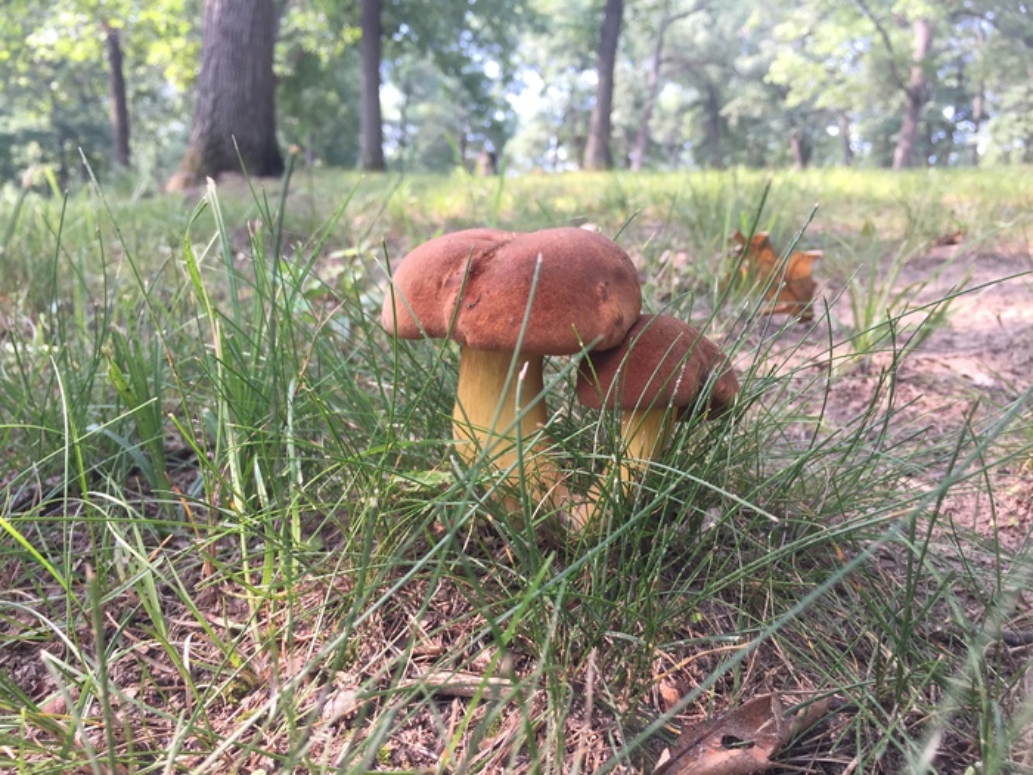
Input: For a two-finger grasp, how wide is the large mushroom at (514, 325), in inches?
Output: 3.1 inches.
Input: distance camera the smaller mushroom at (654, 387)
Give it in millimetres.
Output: 246 millimetres.
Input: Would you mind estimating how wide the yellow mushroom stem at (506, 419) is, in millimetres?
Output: 36 millimetres.
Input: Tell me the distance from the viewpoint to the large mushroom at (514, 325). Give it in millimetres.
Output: 236 millimetres.
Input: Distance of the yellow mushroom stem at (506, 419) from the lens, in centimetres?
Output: 28.3 centimetres.
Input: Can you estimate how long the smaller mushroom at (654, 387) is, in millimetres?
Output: 75 millimetres.
